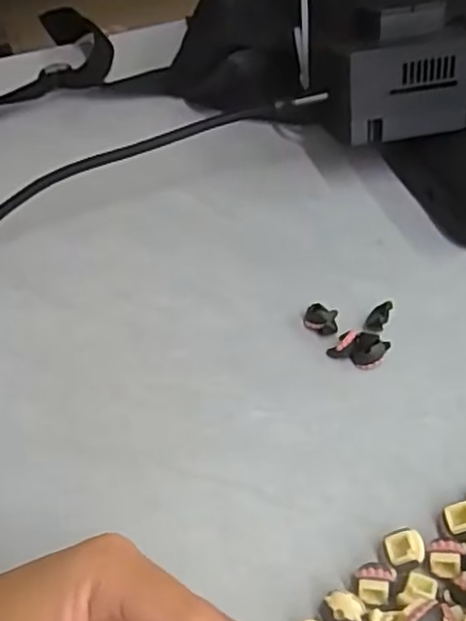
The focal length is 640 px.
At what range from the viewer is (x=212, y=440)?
284 mm

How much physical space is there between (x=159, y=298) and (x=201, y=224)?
56 millimetres

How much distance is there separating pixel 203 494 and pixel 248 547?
0.102 ft

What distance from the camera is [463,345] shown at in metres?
0.310

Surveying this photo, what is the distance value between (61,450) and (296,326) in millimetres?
126

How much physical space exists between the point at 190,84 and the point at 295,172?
0.312 feet

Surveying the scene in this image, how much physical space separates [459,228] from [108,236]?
19.1cm

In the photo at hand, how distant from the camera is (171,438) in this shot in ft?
0.940

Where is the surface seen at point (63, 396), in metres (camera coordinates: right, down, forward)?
(-0.079, 0.041, 0.303)

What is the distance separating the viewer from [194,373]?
1.007ft

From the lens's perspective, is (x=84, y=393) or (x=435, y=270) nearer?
(x=84, y=393)

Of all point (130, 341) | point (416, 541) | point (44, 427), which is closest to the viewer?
point (416, 541)

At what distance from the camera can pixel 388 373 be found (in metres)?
0.301

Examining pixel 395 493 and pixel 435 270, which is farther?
pixel 435 270

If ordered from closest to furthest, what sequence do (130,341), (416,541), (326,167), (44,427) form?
(416,541), (44,427), (130,341), (326,167)

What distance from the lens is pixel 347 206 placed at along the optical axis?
376 millimetres

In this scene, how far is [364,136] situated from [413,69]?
0.038 meters

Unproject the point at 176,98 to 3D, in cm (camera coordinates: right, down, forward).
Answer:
(-3.5, -13.2, 44.6)

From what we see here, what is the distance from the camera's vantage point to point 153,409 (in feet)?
0.974

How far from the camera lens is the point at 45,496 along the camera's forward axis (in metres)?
0.272

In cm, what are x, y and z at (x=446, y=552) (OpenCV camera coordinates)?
(8.1, 9.2, 23.0)

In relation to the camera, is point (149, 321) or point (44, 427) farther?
point (149, 321)

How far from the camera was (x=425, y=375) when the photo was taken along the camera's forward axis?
0.983 feet
